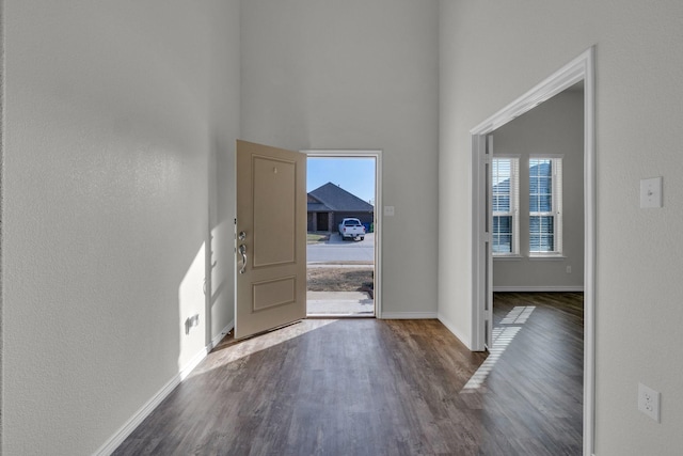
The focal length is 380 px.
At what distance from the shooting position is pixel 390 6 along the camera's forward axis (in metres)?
4.59

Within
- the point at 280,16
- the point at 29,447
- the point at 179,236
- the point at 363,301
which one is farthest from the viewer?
the point at 363,301

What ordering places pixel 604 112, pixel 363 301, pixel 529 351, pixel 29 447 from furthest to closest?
pixel 363 301, pixel 529 351, pixel 604 112, pixel 29 447

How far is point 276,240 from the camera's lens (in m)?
4.21

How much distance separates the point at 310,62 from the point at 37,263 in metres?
3.80

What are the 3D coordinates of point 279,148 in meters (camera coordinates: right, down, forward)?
(-0.69, -0.87, 4.17)

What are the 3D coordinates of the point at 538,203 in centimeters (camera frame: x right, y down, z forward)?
(340, -42, 655)

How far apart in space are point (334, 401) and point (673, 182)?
2197mm

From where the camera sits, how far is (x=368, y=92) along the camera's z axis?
461 centimetres

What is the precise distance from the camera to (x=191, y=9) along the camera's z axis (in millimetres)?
3084

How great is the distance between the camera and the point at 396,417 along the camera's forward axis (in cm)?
237

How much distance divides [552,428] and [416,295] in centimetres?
248

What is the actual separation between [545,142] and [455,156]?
11.0ft

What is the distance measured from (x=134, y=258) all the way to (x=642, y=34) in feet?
9.09

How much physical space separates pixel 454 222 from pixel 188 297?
2735mm

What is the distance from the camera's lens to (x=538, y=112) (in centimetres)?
642

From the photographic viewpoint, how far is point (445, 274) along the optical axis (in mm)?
4395

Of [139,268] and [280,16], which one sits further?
[280,16]

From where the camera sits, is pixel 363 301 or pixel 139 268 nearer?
pixel 139 268

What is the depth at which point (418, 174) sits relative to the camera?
4641 millimetres

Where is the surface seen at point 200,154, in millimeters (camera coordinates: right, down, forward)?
(-1243, -647, 3336)

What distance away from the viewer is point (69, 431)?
5.68 ft

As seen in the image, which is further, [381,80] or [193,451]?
[381,80]
